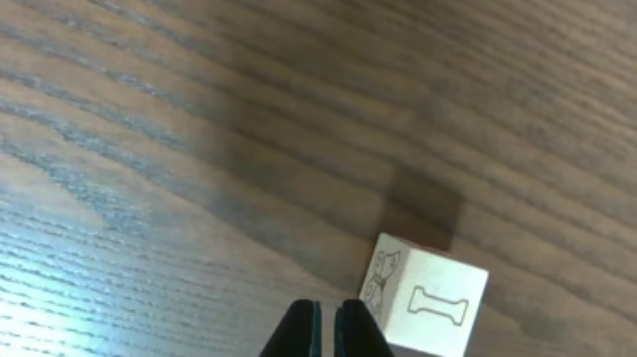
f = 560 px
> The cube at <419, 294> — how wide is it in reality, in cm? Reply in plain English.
From the image, the width of the cube at <419, 294> is estimated at 3.7 cm.
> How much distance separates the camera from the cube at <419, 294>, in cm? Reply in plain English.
In camera coordinates, the cube at <419, 294> has a depth of 17.3 cm.
